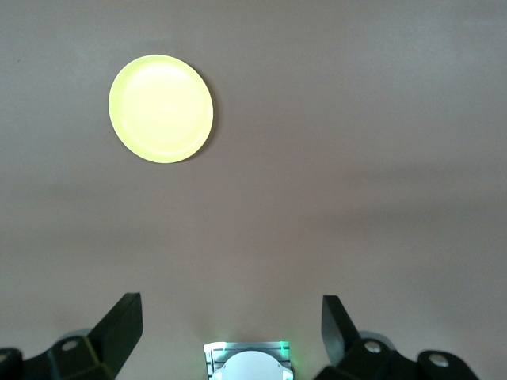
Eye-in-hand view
Q: How wide is the round bright yellow plastic plate, so I know how far to open the claw? Reply in plain English.
A: The round bright yellow plastic plate: about 18.3 cm.
Q: Need depth of the round bright yellow plastic plate from the camera. Reply in plain English.
A: Close to 54.5 cm.
